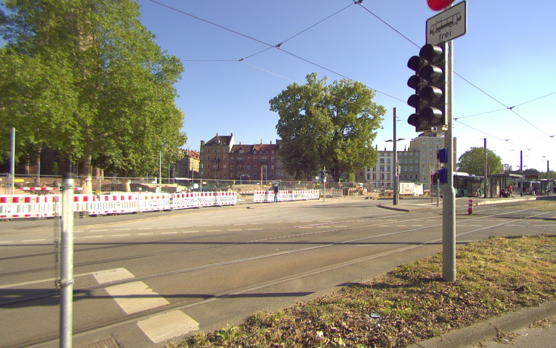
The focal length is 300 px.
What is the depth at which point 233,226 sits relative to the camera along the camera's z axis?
10526 mm

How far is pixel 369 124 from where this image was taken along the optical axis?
5967cm

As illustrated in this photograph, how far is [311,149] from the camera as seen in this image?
172ft

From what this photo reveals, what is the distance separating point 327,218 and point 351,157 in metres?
40.4

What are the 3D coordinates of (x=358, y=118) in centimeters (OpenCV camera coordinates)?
(1440, -954, 5427)

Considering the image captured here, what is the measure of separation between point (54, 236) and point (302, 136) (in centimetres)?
4339

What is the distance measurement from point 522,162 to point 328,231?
53.9m

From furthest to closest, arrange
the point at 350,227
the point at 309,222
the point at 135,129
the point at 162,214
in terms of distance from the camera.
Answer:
the point at 135,129 → the point at 162,214 → the point at 309,222 → the point at 350,227

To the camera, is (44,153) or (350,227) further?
(44,153)

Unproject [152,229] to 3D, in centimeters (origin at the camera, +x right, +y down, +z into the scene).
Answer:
(-412, 173, 1009)

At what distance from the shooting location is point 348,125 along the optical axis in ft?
196

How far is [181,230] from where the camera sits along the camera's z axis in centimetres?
958

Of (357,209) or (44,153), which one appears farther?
(44,153)

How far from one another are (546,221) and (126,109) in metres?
32.8

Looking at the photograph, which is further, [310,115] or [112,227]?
[310,115]

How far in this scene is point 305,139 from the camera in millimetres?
54013

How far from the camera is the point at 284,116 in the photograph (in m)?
55.0

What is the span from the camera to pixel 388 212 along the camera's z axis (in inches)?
623

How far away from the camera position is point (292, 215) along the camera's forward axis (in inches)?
555

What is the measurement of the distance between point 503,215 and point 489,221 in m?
3.68

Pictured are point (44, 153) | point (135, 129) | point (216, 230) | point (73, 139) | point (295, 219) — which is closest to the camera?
point (216, 230)

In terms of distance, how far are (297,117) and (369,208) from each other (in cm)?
3506

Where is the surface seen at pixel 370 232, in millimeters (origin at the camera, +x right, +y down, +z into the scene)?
(2900, 1761, 9438)
